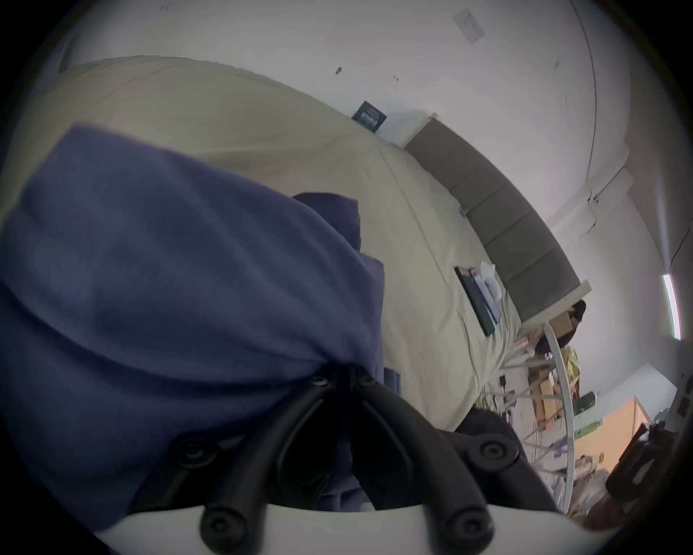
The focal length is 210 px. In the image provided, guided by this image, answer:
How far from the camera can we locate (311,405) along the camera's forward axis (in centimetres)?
7.1

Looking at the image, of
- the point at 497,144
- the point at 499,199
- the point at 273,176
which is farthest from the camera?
the point at 497,144

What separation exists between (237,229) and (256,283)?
0.092 ft

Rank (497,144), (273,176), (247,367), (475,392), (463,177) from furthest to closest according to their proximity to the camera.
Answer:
(497,144) > (463,177) > (475,392) > (273,176) > (247,367)

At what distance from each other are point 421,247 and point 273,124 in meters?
0.311

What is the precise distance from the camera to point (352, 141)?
16.83 inches

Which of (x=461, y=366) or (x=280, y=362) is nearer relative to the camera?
(x=280, y=362)

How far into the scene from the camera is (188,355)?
0.066m

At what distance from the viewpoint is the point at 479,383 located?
220mm

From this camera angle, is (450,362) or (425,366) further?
(450,362)

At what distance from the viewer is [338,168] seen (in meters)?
0.283

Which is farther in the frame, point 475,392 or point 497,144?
point 497,144

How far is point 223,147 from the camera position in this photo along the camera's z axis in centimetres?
15.4

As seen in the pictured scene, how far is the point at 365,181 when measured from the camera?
0.324 m

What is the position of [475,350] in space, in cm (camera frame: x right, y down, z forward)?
(20.0, 11.2, 26.5)

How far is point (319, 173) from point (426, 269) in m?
0.204

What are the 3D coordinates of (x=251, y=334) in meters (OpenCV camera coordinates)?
(-0.043, 0.025, 0.084)

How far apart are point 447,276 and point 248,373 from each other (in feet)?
1.122

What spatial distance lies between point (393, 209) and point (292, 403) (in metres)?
0.327

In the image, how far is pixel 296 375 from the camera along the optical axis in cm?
9.4

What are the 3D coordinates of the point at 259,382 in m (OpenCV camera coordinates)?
(-0.042, 0.050, 0.085)

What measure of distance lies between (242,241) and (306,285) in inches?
1.51

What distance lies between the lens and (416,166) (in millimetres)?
798
